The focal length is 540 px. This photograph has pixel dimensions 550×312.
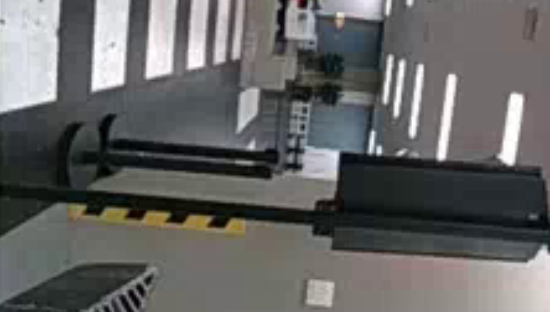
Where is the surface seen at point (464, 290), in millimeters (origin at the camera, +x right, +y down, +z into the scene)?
(893, 638, 2476)

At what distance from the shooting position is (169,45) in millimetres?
3683

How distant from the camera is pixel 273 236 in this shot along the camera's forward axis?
99.42 inches

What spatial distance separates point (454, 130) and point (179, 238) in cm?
449.5

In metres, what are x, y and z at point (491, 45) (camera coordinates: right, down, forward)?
(2.136, -1.083, 4.982)

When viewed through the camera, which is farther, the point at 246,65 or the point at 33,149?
the point at 246,65

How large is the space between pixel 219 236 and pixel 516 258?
4.330ft

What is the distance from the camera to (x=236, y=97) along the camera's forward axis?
258.03 inches

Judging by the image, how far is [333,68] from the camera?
12275mm

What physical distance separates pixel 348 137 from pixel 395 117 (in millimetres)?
2605

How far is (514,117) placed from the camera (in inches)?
165.76

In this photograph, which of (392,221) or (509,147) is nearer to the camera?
(392,221)

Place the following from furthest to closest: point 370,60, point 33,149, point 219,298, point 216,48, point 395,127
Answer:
1. point 370,60
2. point 395,127
3. point 216,48
4. point 219,298
5. point 33,149

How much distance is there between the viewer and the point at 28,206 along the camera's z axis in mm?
2233

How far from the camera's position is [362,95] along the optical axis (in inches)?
482.60

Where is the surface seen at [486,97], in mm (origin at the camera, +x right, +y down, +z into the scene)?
(2091, -568, 5036)

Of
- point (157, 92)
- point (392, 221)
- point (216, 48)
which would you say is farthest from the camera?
point (216, 48)

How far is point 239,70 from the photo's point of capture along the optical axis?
6452 mm

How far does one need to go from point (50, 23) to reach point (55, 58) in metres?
0.147

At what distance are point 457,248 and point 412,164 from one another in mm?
327

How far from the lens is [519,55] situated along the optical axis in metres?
4.243

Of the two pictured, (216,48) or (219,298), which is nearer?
(219,298)

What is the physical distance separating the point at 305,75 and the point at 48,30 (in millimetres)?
10416
